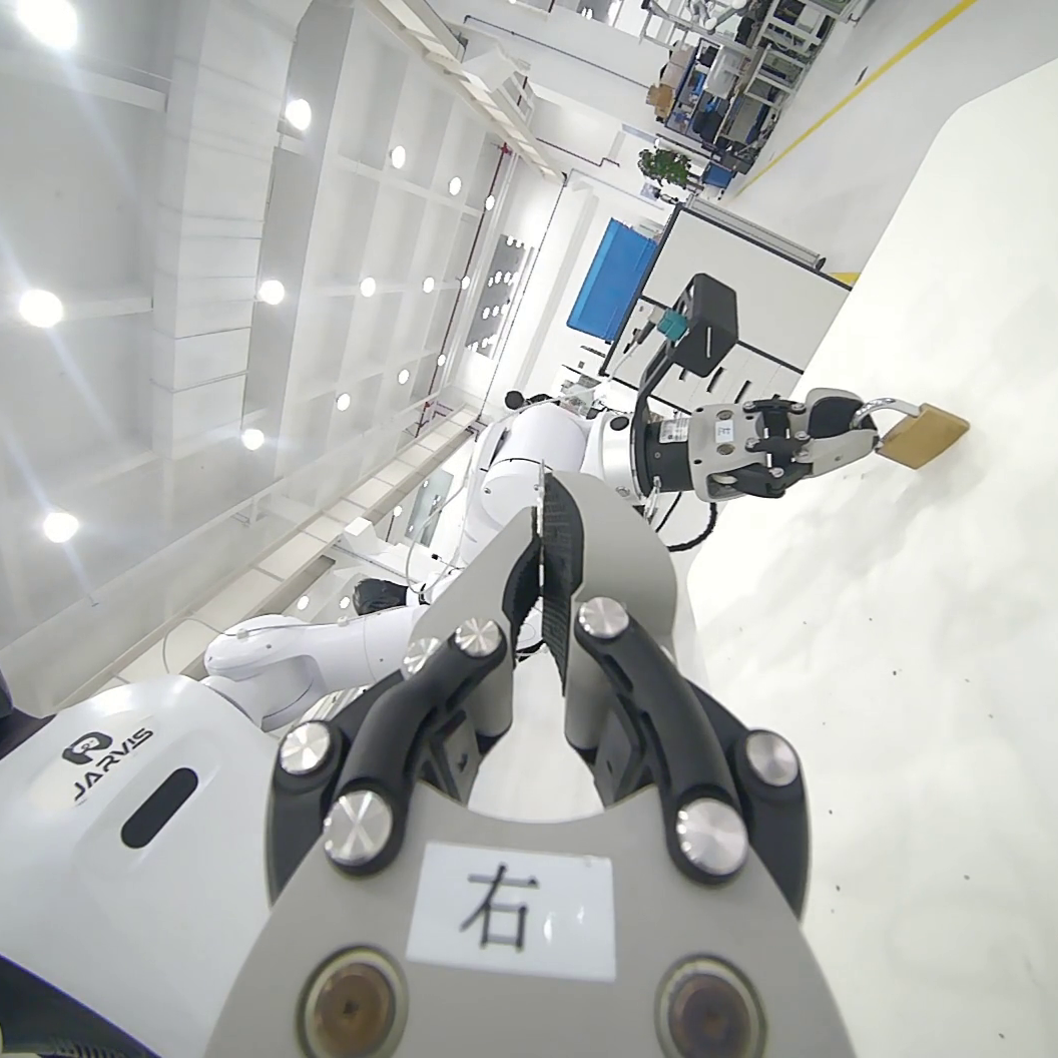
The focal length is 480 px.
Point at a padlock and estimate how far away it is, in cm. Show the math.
Position in the image: (926, 431)
Edge pixels: (895, 460), (918, 407)
Apparent size = √((918 − 895)² + (460 − 407)²) = 58 px
True size ≈ 3.6 cm
Distance = focal length × true size / apparent size = 480 × 3.6 / 58 = 29.8 cm
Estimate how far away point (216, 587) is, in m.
4.590
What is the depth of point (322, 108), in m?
3.398
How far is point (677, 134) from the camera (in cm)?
513.7
